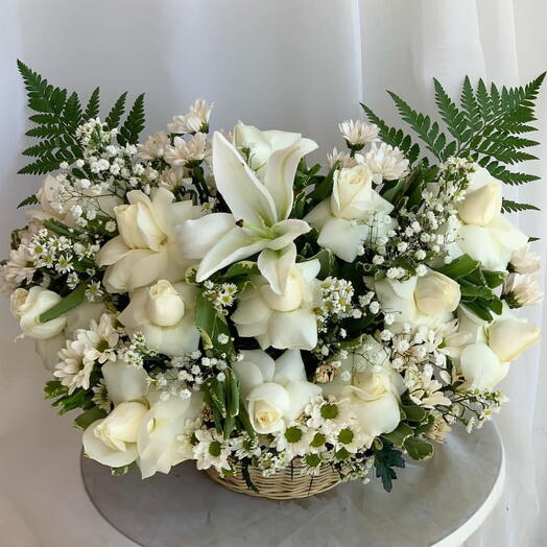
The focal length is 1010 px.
depth at point (9, 429) (inches): 50.8
depth reading for the white lily at (251, 210) (inches): 33.2
depth at the round glass table at (319, 517) (inches): 39.6
point (311, 103) z-depth (inches): 43.8
nearest to cam (the wicker basket at (280, 482)|point (15, 217)): wicker basket at (280, 482)
